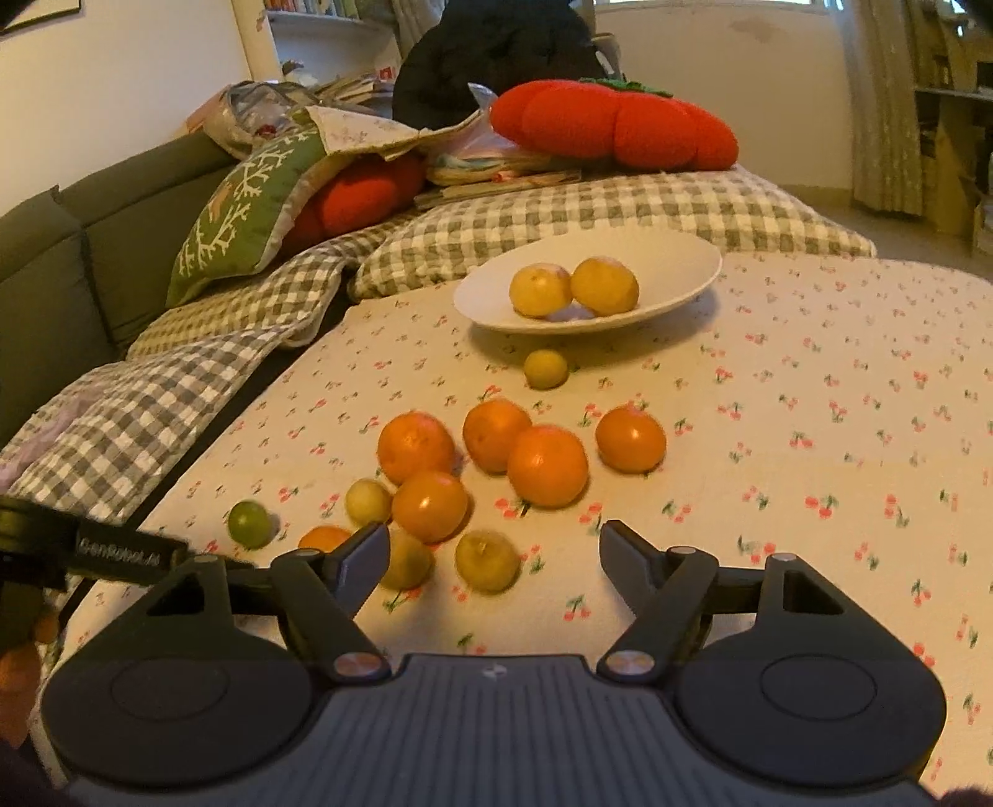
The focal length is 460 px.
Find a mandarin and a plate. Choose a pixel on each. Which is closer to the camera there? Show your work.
Mandarin: at (546, 466), depth ≈ 20.2 cm
Plate: at (674, 264), depth ≈ 34.2 cm
Compare the depths: 20.2 < 34.2
Closer to the camera: mandarin
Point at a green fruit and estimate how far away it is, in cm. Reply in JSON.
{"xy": [249, 525], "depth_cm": 23.5}
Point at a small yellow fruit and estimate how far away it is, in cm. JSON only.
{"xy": [539, 290], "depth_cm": 32.9}
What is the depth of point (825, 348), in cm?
26.0
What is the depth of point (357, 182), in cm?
63.7
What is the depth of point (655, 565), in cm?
9.8
